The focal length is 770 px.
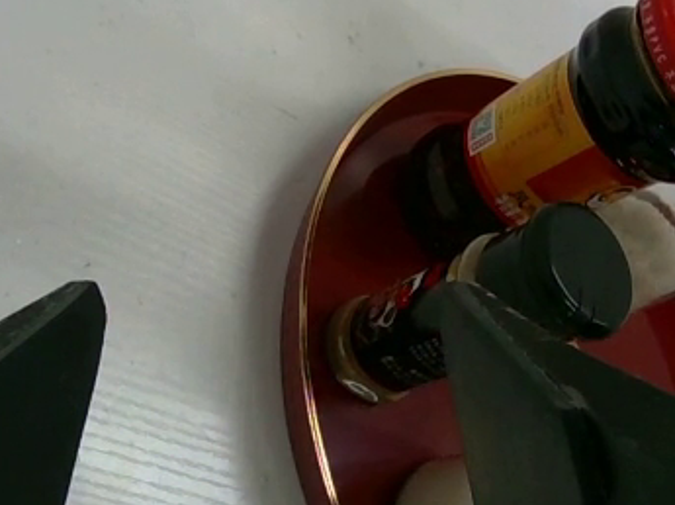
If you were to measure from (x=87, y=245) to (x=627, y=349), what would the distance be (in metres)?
0.28

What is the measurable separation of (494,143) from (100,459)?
181 mm

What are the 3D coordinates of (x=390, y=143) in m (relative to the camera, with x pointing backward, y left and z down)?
(-0.342, -0.023, -0.049)

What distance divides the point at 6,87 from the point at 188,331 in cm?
10.3

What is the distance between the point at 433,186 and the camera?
1.056 ft

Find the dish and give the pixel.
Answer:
(317, 302)

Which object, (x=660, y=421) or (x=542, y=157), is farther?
(x=542, y=157)

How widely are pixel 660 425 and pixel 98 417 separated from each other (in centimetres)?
18.8

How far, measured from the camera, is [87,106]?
264 millimetres

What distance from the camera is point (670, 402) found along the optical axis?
91mm

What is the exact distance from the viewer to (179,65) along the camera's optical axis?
29.5cm

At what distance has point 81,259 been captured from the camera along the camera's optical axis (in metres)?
0.24

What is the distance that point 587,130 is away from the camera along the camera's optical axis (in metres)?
0.27

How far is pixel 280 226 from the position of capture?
0.30 m

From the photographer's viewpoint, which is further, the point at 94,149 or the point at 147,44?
the point at 147,44

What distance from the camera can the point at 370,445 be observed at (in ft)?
0.94

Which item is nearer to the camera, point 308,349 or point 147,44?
point 308,349

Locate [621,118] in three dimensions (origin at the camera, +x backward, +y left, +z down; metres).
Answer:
(-0.255, -0.093, -0.045)
